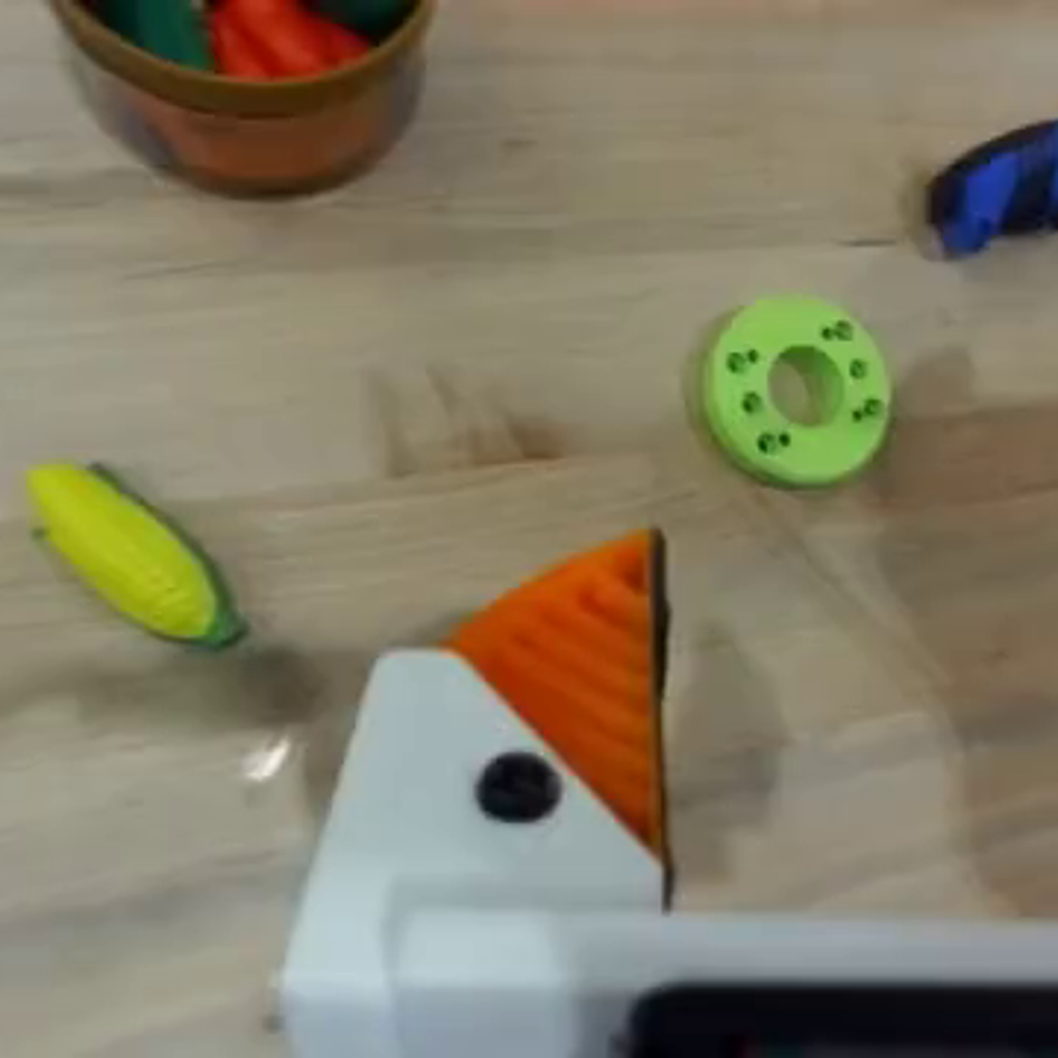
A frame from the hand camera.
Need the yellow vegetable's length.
9.5 cm.
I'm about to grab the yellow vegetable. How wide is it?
3.7 cm.
